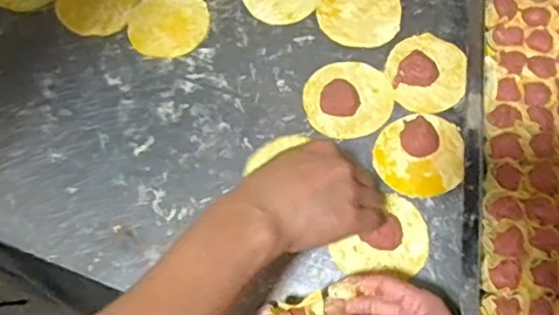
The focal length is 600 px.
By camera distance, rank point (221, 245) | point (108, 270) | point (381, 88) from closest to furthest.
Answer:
point (221, 245) → point (108, 270) → point (381, 88)

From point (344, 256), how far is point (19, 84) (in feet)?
1.15

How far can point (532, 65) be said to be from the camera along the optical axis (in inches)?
21.58

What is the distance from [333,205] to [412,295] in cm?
9.1

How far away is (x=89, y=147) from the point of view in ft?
1.87

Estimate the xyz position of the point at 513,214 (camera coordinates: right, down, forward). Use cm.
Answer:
(19.6, 4.8, 49.2)

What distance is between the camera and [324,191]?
0.43m

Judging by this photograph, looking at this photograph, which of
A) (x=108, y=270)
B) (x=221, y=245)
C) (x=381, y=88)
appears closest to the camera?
(x=221, y=245)

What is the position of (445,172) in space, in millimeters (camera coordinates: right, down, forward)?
(153, 14, 546)

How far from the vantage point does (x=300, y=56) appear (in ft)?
1.98

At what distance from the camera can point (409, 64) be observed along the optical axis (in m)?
0.57

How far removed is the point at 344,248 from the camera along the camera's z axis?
1.706 feet

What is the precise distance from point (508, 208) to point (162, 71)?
0.35 m

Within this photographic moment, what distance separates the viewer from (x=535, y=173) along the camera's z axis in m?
0.51

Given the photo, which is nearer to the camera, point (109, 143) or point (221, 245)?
point (221, 245)

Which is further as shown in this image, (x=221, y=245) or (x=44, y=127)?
(x=44, y=127)

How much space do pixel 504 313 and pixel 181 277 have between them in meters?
0.26

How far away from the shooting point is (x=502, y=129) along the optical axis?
1.719ft

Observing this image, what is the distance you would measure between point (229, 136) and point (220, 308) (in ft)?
0.77

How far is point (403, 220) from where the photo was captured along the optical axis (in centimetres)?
52.8

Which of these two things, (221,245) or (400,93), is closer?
(221,245)

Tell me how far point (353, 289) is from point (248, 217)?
116 mm

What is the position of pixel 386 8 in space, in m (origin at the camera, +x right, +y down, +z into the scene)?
(0.111, -0.152, 0.618)
